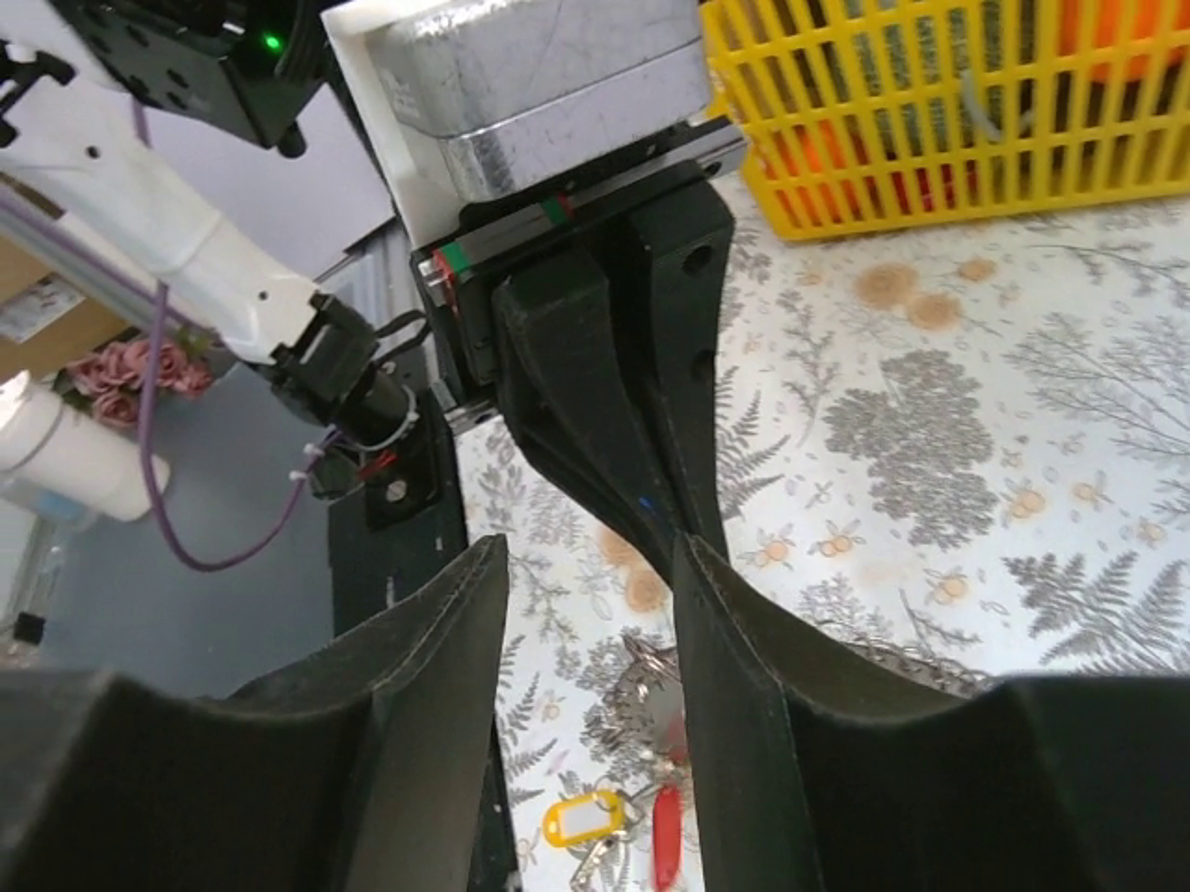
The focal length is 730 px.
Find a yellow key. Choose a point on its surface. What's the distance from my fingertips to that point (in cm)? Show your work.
Where the fingertips would meet: pixel (588, 548), depth ~ 14.9 cm
Yellow key: pixel (592, 816), depth ~ 38.8 cm
Forward = object depth - fingertip depth = 38.8 - 14.9 = 23.9 cm
Right of the fingertips ~ 0.0 cm
Down from the fingertips ~ 17.4 cm
Straight-line distance = sqrt(forward**2 + right**2 + down**2) = sqrt(23.9**2 + 0.0**2 + 17.4**2) = 29.6 cm
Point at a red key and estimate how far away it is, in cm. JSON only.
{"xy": [666, 809], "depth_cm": 37.0}
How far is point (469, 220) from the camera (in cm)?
15.0
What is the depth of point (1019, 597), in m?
0.35
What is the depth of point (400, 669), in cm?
7.9
